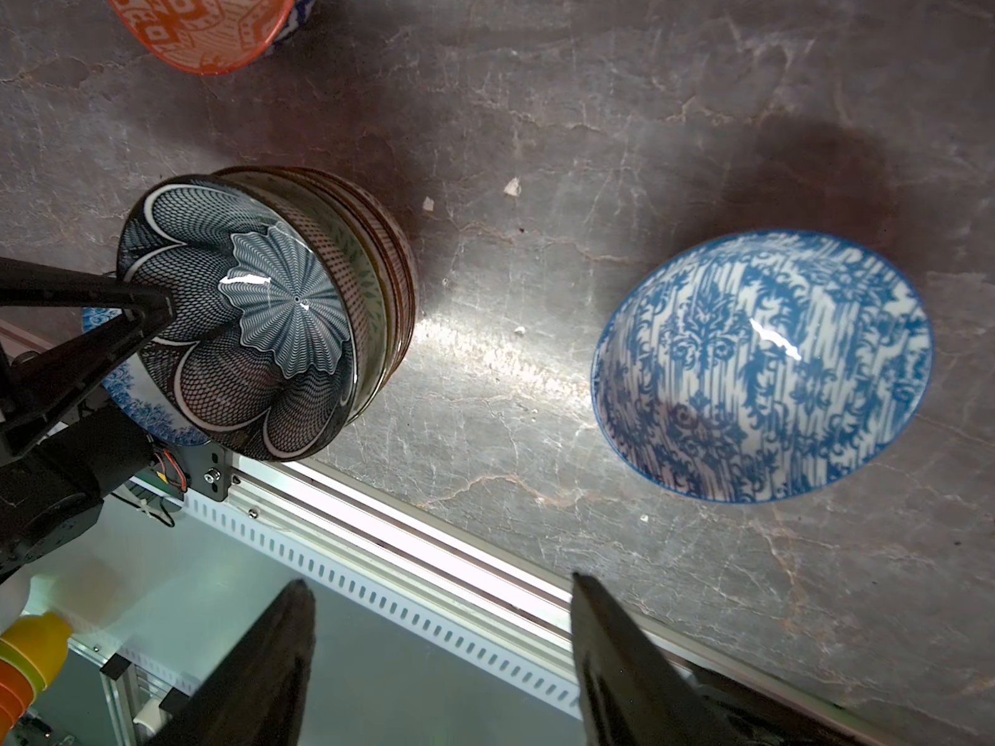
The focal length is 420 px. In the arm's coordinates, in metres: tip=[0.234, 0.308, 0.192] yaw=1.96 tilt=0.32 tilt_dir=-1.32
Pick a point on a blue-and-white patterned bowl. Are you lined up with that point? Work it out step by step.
Blue-and-white patterned bowl: pixel (764, 355)
Going straight down, the gripper lands at: (532, 331)
Error right in the image ≈ 0.114 m
Error up in the image ≈ 0.004 m
Image right, in the arm's axes = (cos(yaw), sin(yaw)) = (cos(1.96), sin(1.96)) = (-0.379, 0.925)
Image up, in the arm's axes = (-sin(yaw), cos(yaw)) = (-0.925, -0.379)
Move = error right * image right + error up * image up = 0.114 * (-0.379, 0.925) + 0.004 * (-0.925, -0.379) = (-0.047, 0.104) m
Target = tip + move = (0.234, 0.308) + (-0.047, 0.104) = (0.187, 0.412) m
Distance to move = sqrt((-0.047)^2 + 0.104^2) = 0.114 m
Lined up (within 0.02 m)? 0.114 >= 0.02, so no
